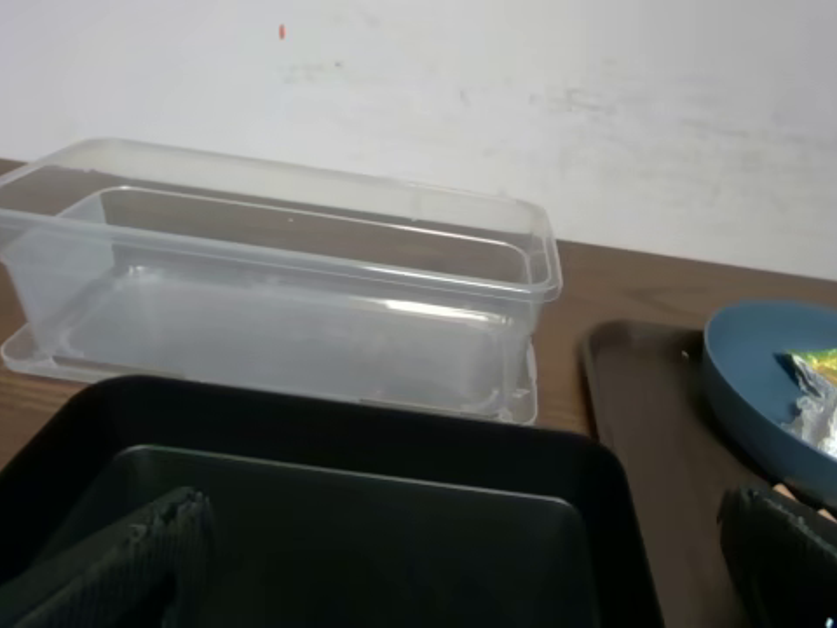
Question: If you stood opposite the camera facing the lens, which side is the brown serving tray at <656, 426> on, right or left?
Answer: left

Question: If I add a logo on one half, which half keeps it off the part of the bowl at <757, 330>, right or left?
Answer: left

